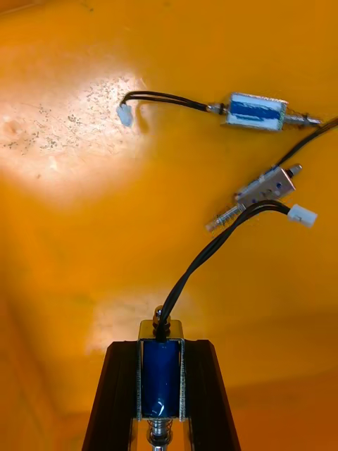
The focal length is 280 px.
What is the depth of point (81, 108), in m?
0.15
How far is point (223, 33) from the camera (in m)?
0.14
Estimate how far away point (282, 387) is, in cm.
20.0
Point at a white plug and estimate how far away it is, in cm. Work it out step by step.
Position in the image: (124, 113)
Opposite edges: (123, 103), (126, 126)
Size in pixels = √((126 − 123)² + (126 − 103)²) = 23 px
True size ≈ 1.2 cm
Depth = focal length × true size / size in pixels = 280 × 1.2 / 23 = 14.6 cm
